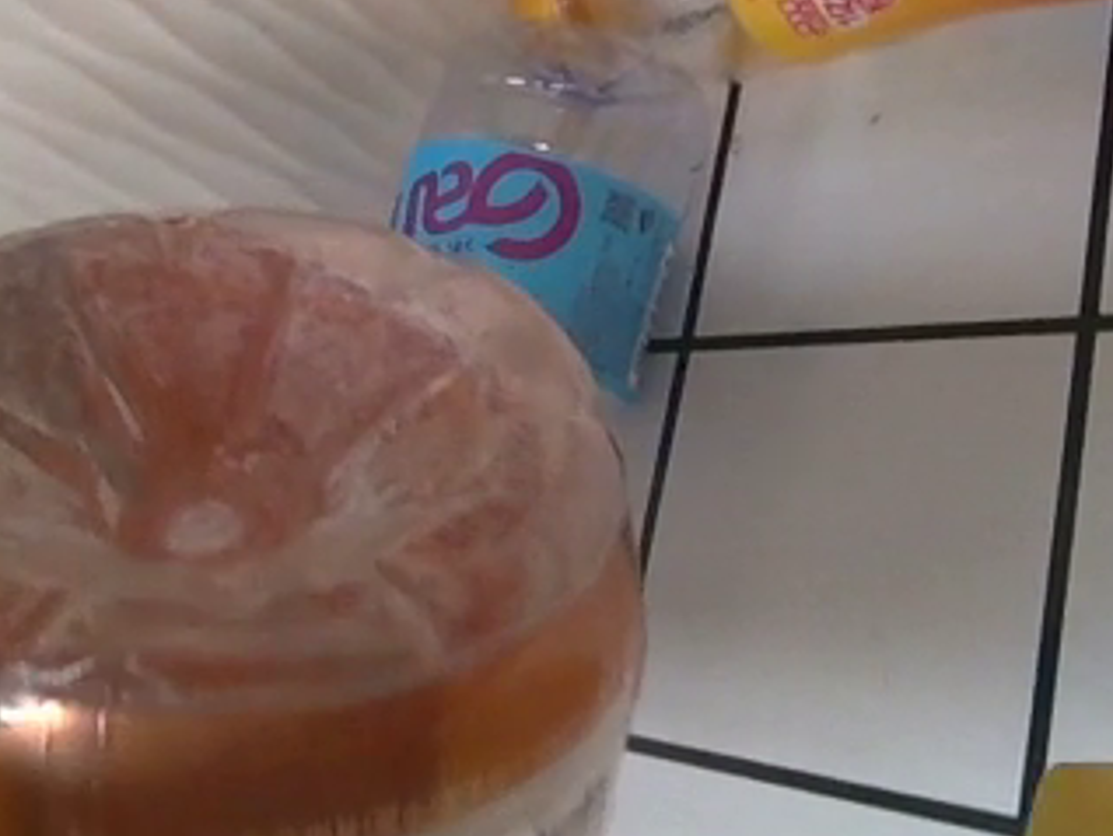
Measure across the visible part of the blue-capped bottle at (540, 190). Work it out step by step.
Actual size ≈ 6.7 cm
Edges: (416, 150), (675, 235)
Size in pixels = √((675 - 416)² + (235 - 150)²) = 273 px
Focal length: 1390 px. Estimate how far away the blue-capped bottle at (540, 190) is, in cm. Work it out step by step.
Depth = focal length × actual size / size in pixels = 1390 × 6.7 / 273 = 34.1 cm
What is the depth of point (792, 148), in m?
0.351
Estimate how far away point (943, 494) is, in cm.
28.8
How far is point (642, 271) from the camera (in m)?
0.329
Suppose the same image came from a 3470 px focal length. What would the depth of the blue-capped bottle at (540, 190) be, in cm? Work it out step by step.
Depth = focal length × actual size / size in pixels = 3470 × 6.7 / 273 = 85.2 cm
